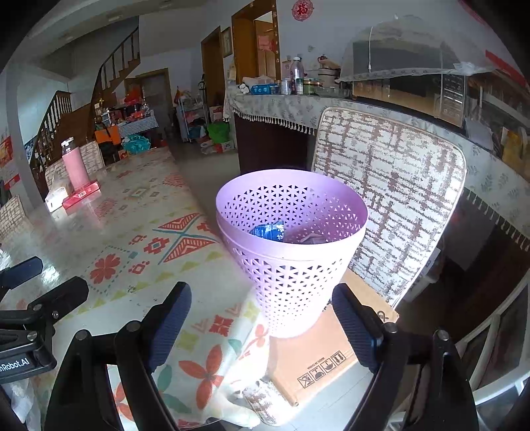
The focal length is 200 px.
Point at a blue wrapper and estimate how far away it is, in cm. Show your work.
Pixel: (273, 232)
Endpoints: (250, 231), (284, 231)
Apparent span = 284 - 250 = 34 px
Actual span ≈ 6.7 cm
Distance = focal length * actual span / apparent span = 200 * 6.7 / 34 = 39.4 cm
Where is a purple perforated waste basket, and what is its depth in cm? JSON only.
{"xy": [295, 278], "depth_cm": 22.1}
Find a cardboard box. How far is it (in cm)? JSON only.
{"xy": [306, 362], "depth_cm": 31.0}
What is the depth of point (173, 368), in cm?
12.5
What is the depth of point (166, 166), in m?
0.489
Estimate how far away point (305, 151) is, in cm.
175.8
